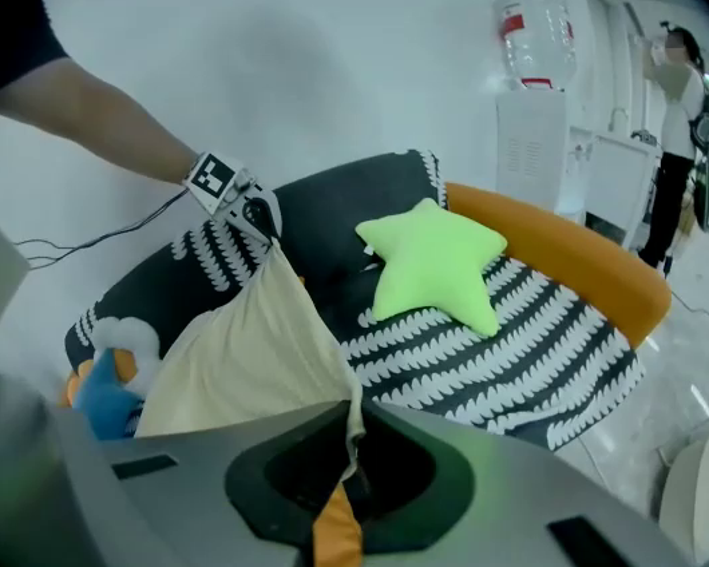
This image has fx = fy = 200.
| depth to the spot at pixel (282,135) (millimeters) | 450 |
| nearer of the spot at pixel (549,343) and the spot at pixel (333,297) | spot at pixel (549,343) |
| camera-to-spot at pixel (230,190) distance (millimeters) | 296 |
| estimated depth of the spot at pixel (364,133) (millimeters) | 505 |
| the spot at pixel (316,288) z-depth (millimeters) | 545 |
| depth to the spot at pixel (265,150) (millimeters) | 455 |
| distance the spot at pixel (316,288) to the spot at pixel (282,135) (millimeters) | 411 |
